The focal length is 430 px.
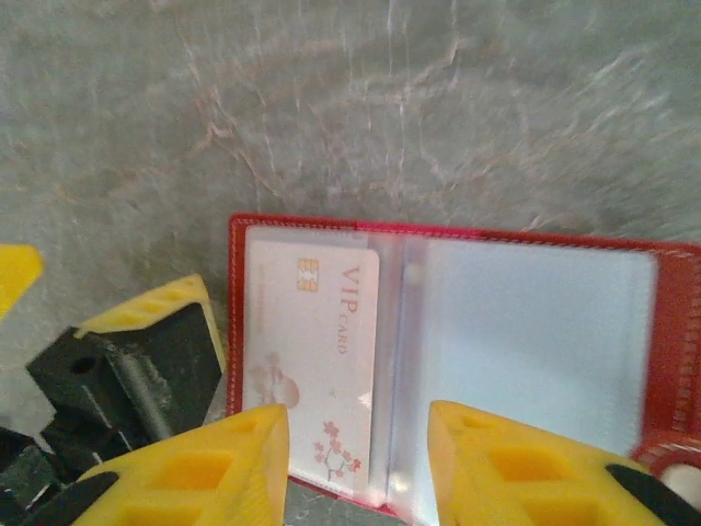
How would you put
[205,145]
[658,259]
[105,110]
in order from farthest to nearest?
[105,110]
[205,145]
[658,259]

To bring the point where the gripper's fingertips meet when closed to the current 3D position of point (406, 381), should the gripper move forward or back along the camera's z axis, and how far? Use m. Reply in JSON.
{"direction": "forward", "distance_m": 0.047}

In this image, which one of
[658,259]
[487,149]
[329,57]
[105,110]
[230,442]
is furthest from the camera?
[105,110]

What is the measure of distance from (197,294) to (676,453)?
149 millimetres

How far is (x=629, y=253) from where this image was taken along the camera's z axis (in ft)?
0.365

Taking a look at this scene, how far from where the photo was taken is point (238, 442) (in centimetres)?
7.3

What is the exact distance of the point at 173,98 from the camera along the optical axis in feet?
0.631

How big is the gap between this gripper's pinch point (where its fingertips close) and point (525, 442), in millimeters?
36

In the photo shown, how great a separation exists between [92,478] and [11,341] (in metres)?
0.293

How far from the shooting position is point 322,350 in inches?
6.04

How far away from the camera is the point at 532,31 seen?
122mm

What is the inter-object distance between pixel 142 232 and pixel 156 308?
7.9 centimetres

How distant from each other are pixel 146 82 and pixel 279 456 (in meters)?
0.188

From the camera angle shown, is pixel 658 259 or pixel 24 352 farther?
pixel 24 352

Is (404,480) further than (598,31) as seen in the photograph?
Yes

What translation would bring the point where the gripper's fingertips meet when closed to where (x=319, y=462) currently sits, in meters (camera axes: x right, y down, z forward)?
(-0.013, 0.040, 0.064)

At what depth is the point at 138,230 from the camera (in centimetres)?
21.2

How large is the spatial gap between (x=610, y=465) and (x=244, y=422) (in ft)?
0.203

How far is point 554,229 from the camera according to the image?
4.85 inches

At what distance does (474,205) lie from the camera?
0.134 meters

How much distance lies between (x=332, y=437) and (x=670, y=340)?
109 millimetres

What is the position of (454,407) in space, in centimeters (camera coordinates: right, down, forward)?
(2.0, 3.0, 8.5)

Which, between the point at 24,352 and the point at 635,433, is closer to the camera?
the point at 635,433

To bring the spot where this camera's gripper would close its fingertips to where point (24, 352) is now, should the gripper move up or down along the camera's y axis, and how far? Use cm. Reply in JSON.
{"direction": "down", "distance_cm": 2.5}

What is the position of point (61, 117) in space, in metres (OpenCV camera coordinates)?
(-0.163, -0.079, 0.235)

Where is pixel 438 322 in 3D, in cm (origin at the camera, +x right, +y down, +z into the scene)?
(2.6, 2.0, 13.6)

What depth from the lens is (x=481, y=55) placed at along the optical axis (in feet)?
0.423
